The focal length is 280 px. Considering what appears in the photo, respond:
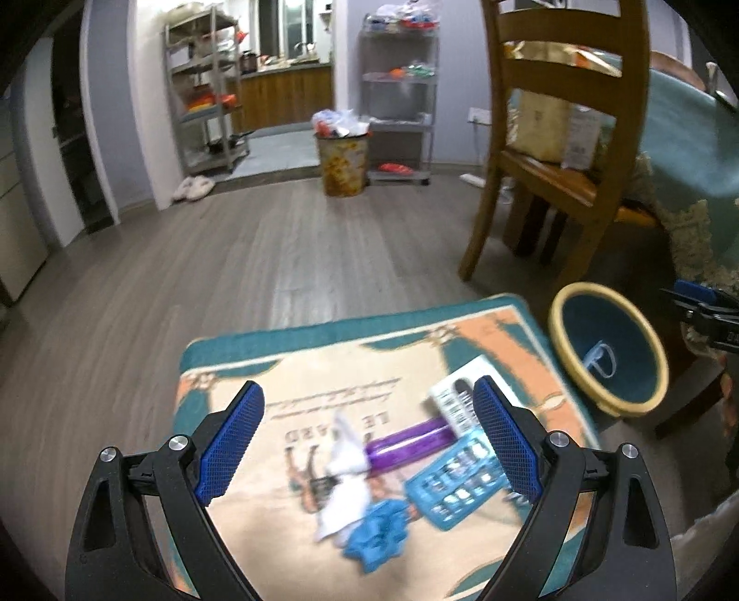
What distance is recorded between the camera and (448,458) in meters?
0.239

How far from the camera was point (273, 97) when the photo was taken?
2.299m

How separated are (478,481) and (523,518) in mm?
75

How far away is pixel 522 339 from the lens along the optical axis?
1.180 feet

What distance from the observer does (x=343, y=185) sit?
1182 mm

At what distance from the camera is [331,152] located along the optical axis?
1066 millimetres

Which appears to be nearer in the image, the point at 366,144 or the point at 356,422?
the point at 356,422

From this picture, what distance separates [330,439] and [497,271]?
30.58 inches

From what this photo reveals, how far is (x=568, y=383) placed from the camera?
0.991 feet

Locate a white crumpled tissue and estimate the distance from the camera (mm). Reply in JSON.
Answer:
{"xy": [344, 481], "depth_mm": 226}

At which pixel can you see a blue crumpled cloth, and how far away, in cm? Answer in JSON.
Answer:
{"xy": [377, 536], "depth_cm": 17.2}

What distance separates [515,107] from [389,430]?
651mm

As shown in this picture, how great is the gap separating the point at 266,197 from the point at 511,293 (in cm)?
116.9

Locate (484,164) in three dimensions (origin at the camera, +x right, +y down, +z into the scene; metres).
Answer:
(0.695, -0.858, 1.485)

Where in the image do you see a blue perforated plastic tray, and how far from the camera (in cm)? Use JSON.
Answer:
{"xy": [457, 485], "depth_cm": 22.1}

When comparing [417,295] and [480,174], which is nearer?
[417,295]

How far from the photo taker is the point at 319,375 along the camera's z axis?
32.7 centimetres

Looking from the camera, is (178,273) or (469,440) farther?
(178,273)

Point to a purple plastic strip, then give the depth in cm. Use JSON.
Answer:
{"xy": [410, 444], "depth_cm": 24.5}

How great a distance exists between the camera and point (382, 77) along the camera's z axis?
959 mm

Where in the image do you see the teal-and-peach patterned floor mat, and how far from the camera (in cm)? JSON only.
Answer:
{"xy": [323, 351], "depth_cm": 35.0}

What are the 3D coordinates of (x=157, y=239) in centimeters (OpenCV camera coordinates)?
(-101.3, -31.2, 104.5)
